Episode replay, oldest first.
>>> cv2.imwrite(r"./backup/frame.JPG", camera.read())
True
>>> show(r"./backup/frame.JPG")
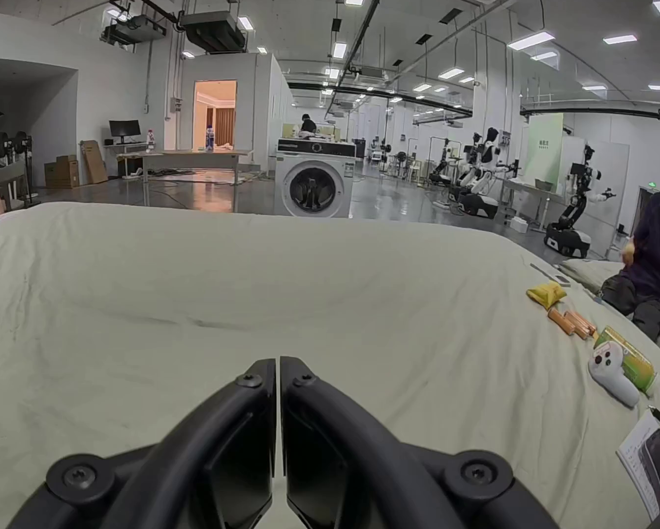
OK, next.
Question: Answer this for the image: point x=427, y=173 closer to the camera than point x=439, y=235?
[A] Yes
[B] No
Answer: [B] No

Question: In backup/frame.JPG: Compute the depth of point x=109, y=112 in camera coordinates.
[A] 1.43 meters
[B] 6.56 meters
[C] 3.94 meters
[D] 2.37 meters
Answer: [C] 3.94 meters

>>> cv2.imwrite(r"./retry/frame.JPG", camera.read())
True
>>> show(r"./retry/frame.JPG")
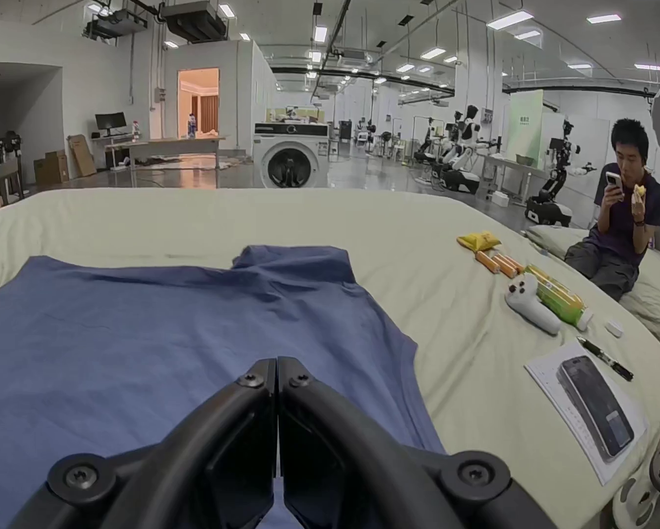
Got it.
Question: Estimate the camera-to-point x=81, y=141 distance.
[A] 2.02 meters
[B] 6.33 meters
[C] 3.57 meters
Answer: [C] 3.57 meters

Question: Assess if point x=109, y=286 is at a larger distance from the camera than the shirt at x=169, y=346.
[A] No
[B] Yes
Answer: [B] Yes

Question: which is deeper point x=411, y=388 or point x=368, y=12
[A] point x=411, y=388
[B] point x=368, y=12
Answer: [B] point x=368, y=12

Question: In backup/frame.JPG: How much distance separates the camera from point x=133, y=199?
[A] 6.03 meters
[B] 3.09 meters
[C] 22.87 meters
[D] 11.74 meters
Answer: [B] 3.09 meters

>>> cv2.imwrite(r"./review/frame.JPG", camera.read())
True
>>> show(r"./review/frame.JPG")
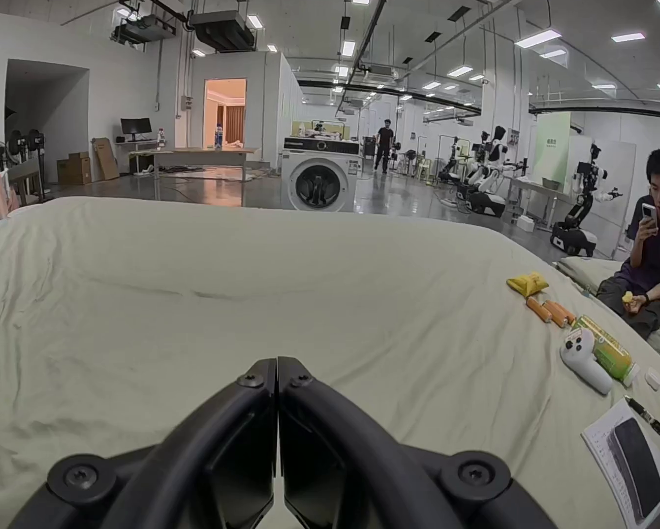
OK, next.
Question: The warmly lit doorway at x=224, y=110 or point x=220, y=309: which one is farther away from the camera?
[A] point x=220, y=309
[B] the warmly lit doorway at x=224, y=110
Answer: [B] the warmly lit doorway at x=224, y=110

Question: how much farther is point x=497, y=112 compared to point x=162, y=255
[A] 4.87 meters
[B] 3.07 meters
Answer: [A] 4.87 meters

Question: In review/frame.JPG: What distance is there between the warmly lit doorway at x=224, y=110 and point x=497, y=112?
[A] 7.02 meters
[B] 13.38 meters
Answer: [A] 7.02 meters

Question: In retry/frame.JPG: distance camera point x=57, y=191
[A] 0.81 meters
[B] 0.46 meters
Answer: [A] 0.81 meters

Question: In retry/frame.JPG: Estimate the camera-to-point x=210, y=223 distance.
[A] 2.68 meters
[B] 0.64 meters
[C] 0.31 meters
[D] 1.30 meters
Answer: [B] 0.64 meters

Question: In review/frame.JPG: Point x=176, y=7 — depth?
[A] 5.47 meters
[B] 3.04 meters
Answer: [B] 3.04 meters

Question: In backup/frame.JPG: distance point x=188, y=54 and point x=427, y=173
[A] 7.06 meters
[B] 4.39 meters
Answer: [A] 7.06 meters

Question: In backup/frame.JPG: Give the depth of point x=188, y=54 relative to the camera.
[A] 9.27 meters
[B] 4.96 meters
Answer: [B] 4.96 meters

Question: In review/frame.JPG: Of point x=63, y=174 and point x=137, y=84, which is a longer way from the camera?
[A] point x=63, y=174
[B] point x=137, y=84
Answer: [B] point x=137, y=84

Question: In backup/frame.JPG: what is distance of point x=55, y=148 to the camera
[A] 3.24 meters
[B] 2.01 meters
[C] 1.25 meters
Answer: [A] 3.24 meters

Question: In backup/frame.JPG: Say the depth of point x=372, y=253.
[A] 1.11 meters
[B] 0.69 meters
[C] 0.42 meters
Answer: [B] 0.69 meters

